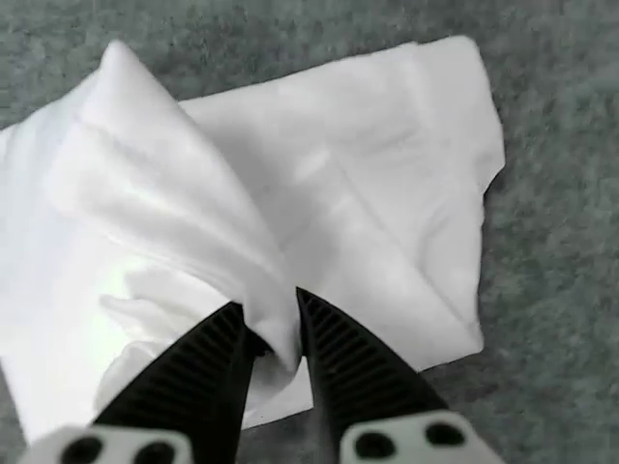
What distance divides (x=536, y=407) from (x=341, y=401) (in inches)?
6.15

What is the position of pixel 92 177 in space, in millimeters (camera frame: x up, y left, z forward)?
(15, 64, 137)

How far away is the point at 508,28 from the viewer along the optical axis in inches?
7.07

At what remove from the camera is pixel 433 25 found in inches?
7.03

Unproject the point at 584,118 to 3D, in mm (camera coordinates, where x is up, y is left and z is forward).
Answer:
(45, -119, 184)

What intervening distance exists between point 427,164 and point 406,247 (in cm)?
3.5

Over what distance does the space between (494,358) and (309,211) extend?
107mm

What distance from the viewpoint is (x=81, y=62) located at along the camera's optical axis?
175mm

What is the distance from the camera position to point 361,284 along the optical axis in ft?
0.56

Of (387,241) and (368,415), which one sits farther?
(387,241)

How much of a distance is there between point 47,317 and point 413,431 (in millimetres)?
130

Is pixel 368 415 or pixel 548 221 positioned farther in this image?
pixel 548 221

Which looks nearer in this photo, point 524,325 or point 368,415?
point 368,415

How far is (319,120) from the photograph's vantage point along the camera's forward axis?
6.50 inches

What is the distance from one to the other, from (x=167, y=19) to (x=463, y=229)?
0.479 ft

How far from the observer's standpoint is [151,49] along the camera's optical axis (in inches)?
6.90

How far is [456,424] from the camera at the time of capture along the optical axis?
2.89 inches

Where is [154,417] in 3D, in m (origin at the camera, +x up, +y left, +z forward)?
(-0.034, 0.026, 0.079)

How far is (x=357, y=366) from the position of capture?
0.304ft

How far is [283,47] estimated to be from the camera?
17.7cm

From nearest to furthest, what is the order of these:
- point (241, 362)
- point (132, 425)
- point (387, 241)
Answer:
point (132, 425) < point (241, 362) < point (387, 241)

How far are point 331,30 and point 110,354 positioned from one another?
14.6cm

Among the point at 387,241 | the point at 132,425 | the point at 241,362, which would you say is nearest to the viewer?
the point at 132,425
